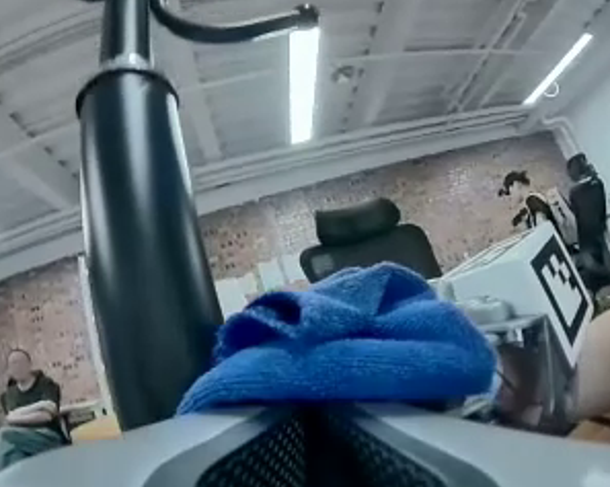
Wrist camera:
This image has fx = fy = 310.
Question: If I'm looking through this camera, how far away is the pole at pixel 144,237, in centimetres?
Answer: about 11.0 centimetres

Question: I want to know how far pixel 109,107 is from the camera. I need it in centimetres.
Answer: about 11.9 centimetres

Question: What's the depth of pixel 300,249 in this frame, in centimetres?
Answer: about 331.1 centimetres

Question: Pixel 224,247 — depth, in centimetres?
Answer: about 326.0 centimetres

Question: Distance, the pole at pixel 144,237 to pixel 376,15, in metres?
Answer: about 2.926 metres

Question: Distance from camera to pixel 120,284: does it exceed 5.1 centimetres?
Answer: yes

